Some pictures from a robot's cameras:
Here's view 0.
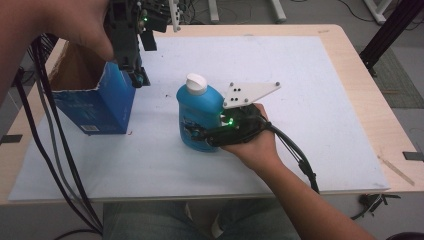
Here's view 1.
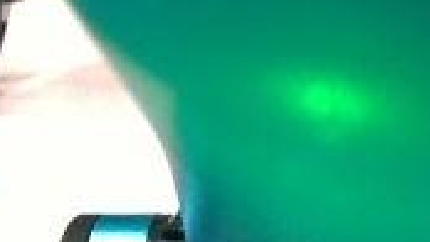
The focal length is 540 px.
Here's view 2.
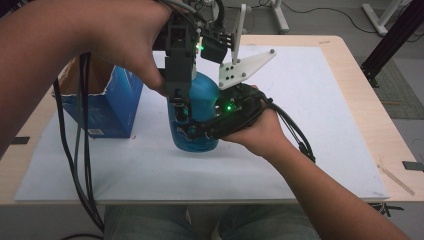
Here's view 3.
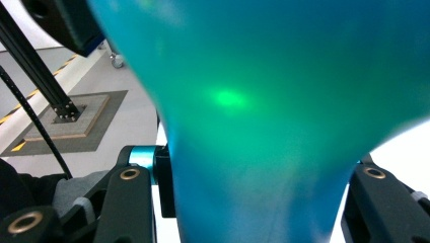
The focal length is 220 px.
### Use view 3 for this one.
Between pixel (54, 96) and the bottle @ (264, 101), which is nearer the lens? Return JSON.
{"estimate": "bottle @ (264, 101)"}

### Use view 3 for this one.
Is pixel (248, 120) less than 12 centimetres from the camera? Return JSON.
{"estimate": true}

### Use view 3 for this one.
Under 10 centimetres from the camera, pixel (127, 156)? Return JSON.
{"estimate": true}

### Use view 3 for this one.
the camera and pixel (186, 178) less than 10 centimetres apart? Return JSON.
{"estimate": true}

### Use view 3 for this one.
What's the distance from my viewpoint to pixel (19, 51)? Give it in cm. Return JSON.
{"estimate_cm": 143.6}

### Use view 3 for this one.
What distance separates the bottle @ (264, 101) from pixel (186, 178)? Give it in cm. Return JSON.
{"estimate_cm": 3.4}

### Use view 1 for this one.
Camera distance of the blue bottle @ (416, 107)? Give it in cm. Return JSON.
{"estimate_cm": 4.4}

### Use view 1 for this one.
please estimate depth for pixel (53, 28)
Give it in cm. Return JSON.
{"estimate_cm": 39.3}

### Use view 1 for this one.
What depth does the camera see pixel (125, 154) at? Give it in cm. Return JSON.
{"estimate_cm": 26.5}

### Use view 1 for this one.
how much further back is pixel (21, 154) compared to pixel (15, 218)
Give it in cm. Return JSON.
{"estimate_cm": 3.8}

